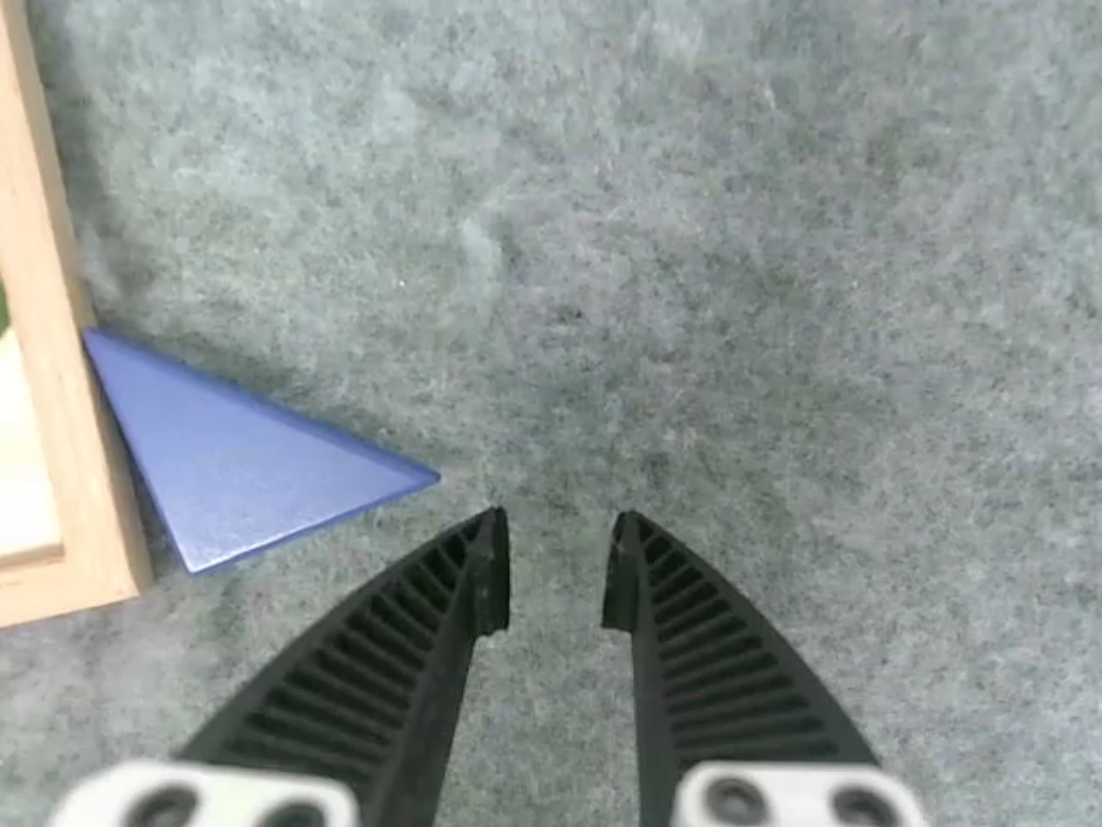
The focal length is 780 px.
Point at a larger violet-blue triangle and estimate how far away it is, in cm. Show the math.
Position in the image: (233, 467)
Endpoints: (192, 570), (264, 400)
Size in pixels = sqrt((264 - 192)^2 + (570 - 400)^2) = 185 px
True size: about 3.2 cm
Depth = focal length * true size / size in pixels = 780 * 3.2 / 185 = 13.5 cm
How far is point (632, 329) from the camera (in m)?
0.15
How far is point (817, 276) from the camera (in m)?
0.16
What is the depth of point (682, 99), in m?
0.15
